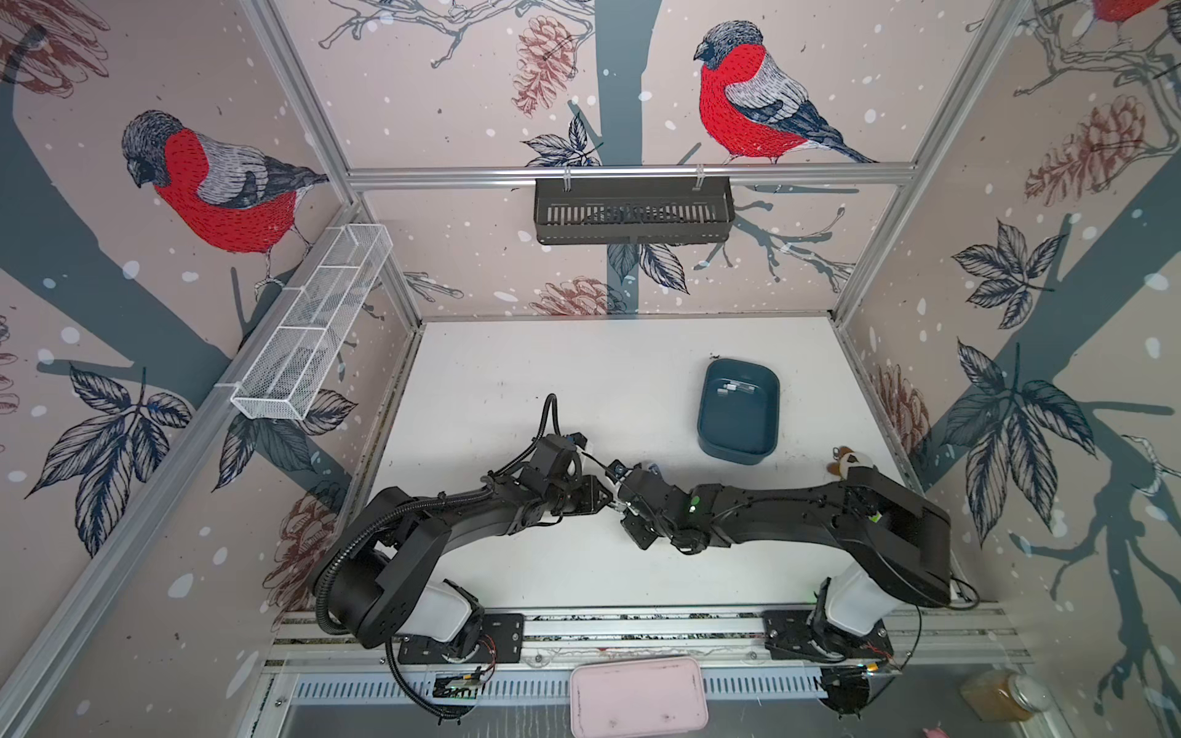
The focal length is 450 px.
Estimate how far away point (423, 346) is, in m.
1.184
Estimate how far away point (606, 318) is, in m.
1.279
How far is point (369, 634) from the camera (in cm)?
42.2
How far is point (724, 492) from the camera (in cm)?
62.4
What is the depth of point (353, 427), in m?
1.004
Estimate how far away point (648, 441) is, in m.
0.985
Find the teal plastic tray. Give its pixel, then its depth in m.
(739, 401), 1.060 m
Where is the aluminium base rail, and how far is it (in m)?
(753, 654), 0.730 m
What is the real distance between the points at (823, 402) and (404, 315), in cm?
110.6
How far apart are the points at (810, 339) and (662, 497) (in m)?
0.744
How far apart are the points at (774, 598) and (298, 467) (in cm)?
89.9
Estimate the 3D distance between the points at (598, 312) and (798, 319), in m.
0.551
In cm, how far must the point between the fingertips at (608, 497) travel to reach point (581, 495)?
10.8
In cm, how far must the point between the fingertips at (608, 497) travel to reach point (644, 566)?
14.0
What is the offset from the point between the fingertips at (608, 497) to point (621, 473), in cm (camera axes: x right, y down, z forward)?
2.1, -7.8, -11.7
